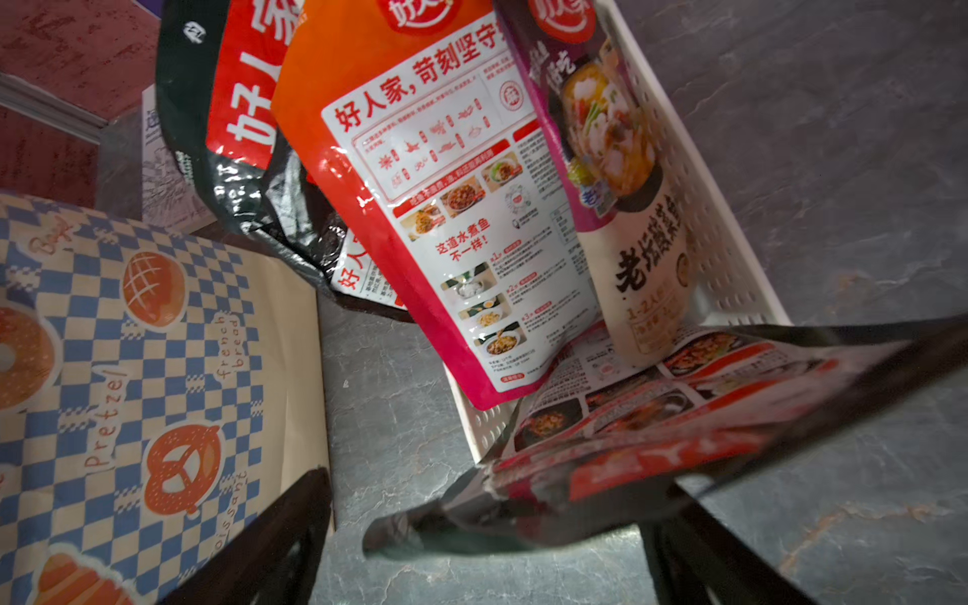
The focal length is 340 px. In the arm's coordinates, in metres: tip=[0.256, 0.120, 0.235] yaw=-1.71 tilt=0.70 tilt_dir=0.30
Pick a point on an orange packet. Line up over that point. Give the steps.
Orange packet: at (435, 209)
Where the gripper would land: (543, 421)
Offset right in the image ≈ -0.053 m
Offset up in the image ≈ 0.112 m
Image right, in the arm's axes = (cos(yaw), sin(yaw)) = (cos(-1.71), sin(-1.71)) = (-0.139, -0.990)
Image up, in the arm's axes = (-sin(yaw), cos(yaw)) = (0.990, -0.139)
Move = offset right × image right + offset up × image up = -0.053 × (-0.139, -0.990) + 0.112 × (0.990, -0.139) = (0.118, 0.037) m
New position = tip + move = (0.256, 0.120) + (0.118, 0.037) = (0.374, 0.157) m
Distance to move = √(0.118² + 0.037²) = 0.124 m
Lined up before moving (within 0.02 m)? 0.124 ≥ 0.02, so no
